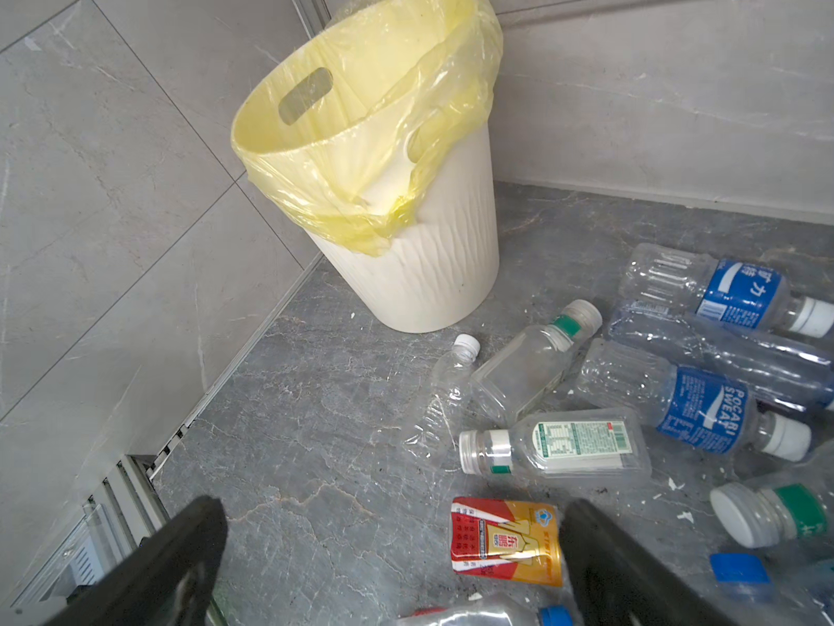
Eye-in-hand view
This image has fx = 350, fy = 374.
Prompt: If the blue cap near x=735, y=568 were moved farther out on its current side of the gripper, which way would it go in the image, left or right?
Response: right

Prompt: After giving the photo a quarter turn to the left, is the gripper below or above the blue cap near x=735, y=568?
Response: below

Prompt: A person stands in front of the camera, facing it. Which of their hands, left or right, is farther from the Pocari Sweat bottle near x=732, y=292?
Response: right

